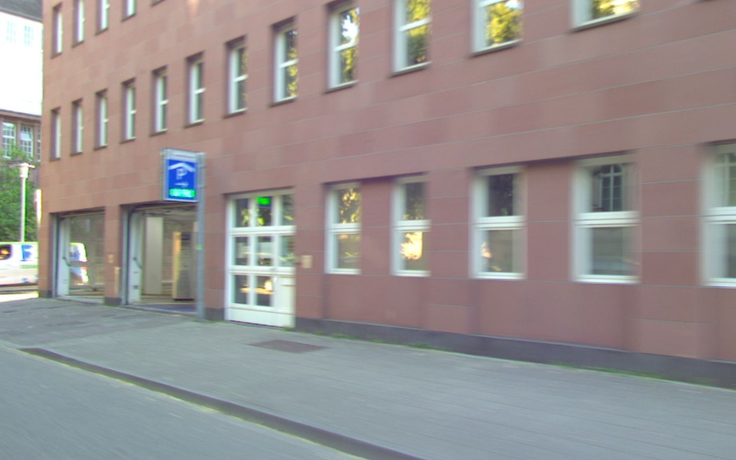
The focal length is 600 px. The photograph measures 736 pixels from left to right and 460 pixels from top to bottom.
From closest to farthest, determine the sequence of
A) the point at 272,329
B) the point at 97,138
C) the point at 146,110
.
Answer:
the point at 272,329 < the point at 146,110 < the point at 97,138

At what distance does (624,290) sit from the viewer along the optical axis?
6810mm

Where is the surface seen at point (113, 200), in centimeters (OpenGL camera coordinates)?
(-639, 71, -1557)

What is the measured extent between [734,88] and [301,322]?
23.9ft

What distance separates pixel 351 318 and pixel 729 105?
6.10 meters

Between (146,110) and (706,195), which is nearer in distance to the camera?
(706,195)

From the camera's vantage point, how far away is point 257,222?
39.1 feet

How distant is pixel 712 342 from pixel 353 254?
585cm

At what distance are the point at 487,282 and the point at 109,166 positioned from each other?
11485 mm

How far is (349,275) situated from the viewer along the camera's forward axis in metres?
9.88

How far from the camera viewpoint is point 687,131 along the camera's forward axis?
627 cm

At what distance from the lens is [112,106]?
51.9 ft

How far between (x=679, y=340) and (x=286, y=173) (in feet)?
23.0

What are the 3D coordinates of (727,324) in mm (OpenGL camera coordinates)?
(3780, -967, -6081)

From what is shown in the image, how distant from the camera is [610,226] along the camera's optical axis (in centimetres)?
711

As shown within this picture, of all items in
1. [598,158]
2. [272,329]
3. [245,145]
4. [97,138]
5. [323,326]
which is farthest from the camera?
[97,138]

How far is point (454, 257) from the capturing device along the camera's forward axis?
8.36 meters

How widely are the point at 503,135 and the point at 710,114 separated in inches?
98.9

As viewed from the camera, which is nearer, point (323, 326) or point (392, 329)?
point (392, 329)

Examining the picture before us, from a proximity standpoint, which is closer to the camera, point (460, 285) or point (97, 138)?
point (460, 285)

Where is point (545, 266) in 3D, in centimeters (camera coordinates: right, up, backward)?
(226, -45, -749)

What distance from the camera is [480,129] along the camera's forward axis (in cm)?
813

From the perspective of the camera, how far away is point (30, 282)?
22.8m
